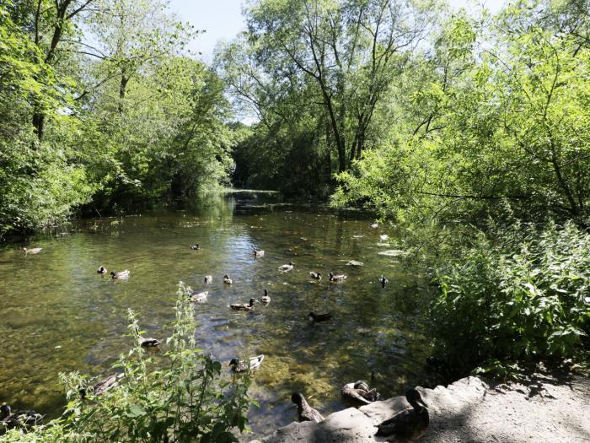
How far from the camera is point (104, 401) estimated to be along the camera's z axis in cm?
340

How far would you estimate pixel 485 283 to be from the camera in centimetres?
497

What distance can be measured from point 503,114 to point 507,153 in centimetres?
93

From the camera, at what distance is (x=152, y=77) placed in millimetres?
19328

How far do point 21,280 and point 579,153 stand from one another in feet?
50.3

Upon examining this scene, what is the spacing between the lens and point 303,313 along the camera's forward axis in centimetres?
896

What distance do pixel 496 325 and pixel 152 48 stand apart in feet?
55.1

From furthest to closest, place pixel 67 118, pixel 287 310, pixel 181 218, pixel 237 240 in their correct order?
pixel 181 218
pixel 237 240
pixel 67 118
pixel 287 310

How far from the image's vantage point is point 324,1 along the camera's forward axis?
1157 inches

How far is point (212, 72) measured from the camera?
1508 inches

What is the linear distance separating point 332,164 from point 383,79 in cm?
1422

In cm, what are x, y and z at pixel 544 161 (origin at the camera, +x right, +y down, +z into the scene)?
(536, -129, 712)

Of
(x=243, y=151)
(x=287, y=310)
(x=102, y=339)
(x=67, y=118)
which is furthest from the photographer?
(x=243, y=151)

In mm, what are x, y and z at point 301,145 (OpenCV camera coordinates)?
(758, -9098, 39719)

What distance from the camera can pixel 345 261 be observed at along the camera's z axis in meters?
14.1

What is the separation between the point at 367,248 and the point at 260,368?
11.1 meters

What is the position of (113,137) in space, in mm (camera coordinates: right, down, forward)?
(-11561, -5365, 21078)

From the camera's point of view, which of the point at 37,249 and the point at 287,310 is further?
the point at 37,249

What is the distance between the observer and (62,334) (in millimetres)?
7336

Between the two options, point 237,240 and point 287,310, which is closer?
point 287,310

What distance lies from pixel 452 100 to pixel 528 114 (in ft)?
6.60

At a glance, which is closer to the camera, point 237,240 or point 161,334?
point 161,334

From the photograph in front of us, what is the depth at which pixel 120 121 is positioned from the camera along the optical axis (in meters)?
20.9
